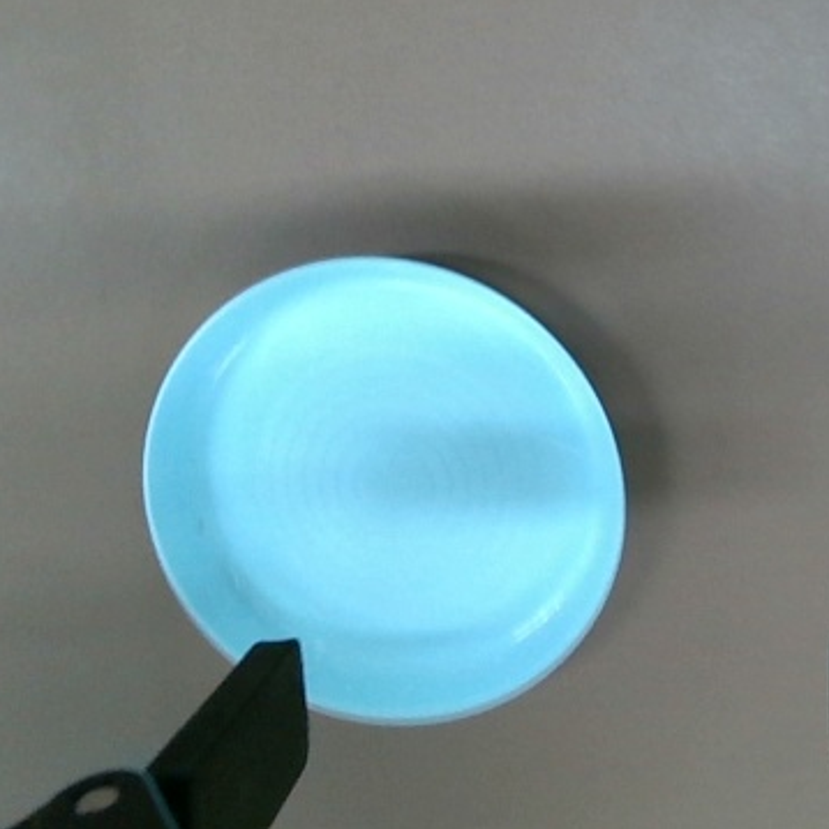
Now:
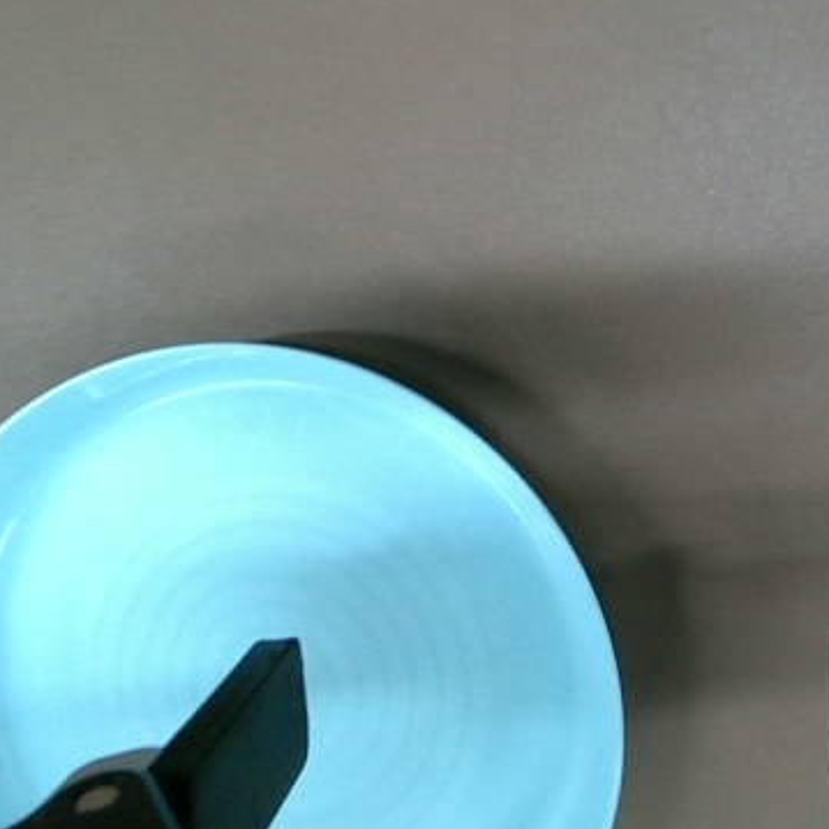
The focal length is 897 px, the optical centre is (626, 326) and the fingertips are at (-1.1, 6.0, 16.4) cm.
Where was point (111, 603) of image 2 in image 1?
[285, 424]
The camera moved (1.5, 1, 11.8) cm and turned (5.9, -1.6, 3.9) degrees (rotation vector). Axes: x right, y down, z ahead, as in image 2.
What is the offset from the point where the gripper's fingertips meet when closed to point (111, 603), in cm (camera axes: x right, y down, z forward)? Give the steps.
In image 1: (285, 424)
Lens distortion: small
With the camera's turn undone = (285, 424) rotated by (-5.9, 1.6, -3.9) degrees = (318, 540)
Parallax in x = 318 - 111 = 207 px
Pixels from centre = 318 - 626 = -308 px
Depth = (focal length · move right - pixels from centre · move ahead) / parallax = (897 · 1.5 - (-308) · 11.8) / 207 = (1345.5 - (-3634.4)) / 207 = 4979.9 / 207 = 24.1 cm
Right of the camera ≈ -14.0 cm
Down from the camera ≈ 7.5 cm
Offset = (right, down, depth) - fingertips = (-14.0, 7.5, 24.1) - (-1.1, 6.0, 16.4) = (-12.9, 1.5, 7.7) cm
Would closing now pinch that exact spot? no
